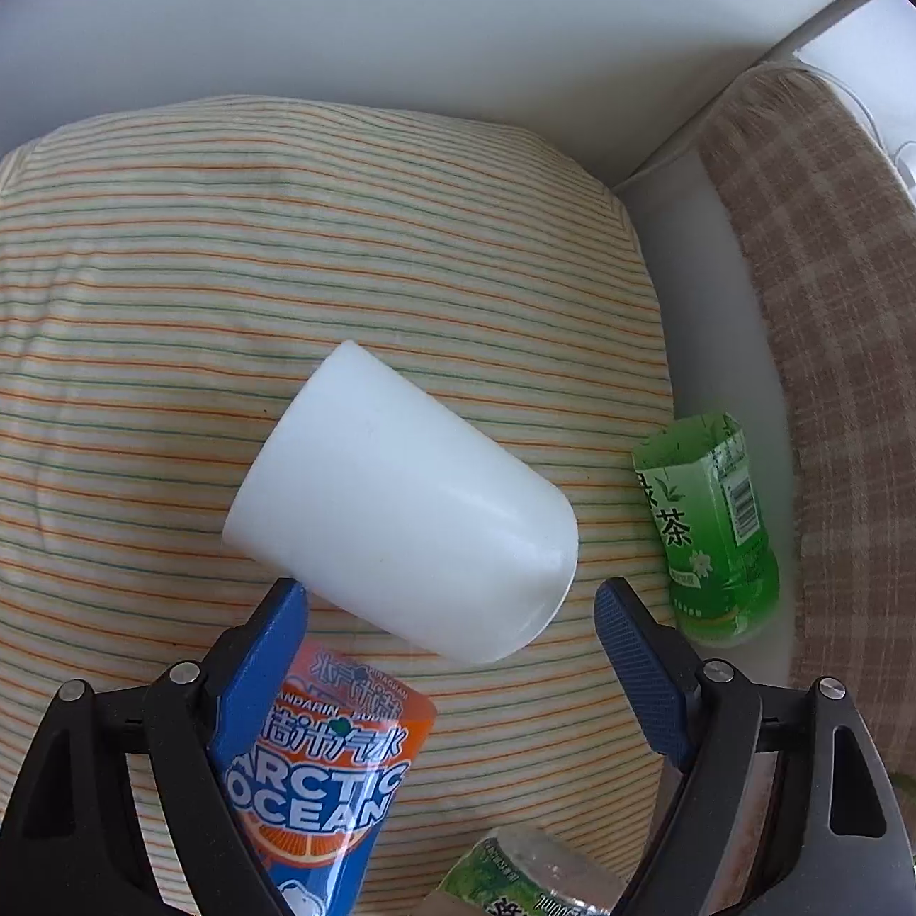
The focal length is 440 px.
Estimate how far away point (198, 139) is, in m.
0.157
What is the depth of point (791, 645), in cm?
17.3
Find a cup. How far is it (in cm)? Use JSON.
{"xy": [404, 511], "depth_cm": 10.2}
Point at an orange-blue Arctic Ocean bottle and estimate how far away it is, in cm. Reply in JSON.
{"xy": [325, 767], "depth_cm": 9.2}
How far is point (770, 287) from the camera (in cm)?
19.3
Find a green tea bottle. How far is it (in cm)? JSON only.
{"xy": [710, 527], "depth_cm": 17.2}
